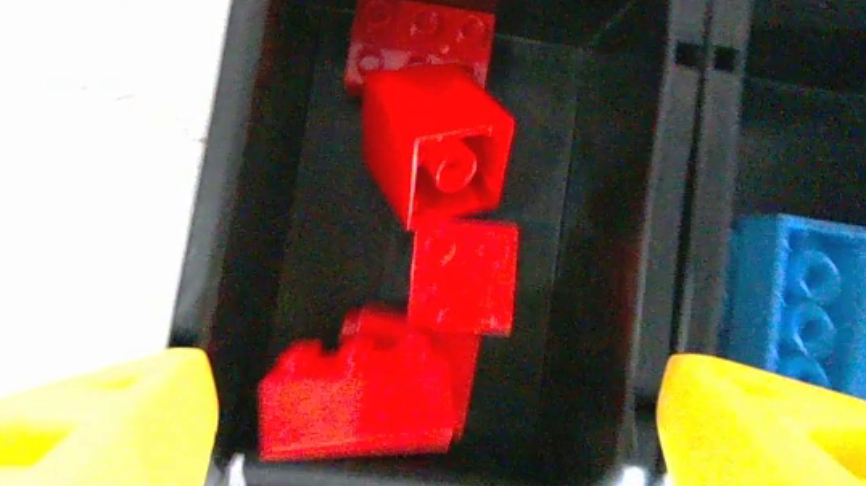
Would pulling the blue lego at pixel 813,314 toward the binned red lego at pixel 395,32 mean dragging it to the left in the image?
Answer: Yes
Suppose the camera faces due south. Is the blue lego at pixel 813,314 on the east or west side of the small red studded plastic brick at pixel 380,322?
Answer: West
